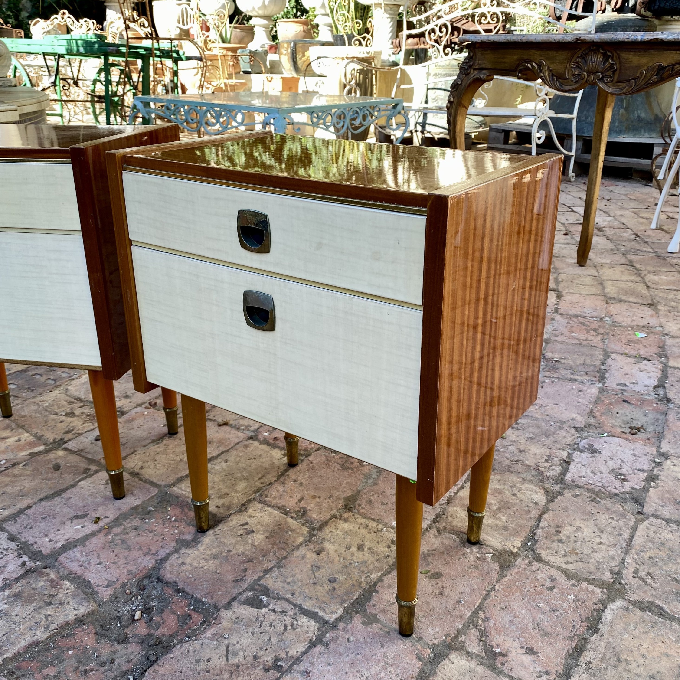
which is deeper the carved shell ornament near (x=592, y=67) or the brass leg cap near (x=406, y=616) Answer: It would be the carved shell ornament.
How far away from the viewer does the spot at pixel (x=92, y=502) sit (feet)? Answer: I'd estimate 5.6 feet.
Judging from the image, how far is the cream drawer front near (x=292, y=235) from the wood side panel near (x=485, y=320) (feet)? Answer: It comes to 0.8 feet.
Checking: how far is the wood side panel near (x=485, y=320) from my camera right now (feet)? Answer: Roughly 4.2 feet from the viewpoint.
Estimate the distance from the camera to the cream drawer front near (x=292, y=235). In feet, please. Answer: 4.1 feet.
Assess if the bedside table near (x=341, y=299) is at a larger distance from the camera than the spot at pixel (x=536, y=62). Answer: no
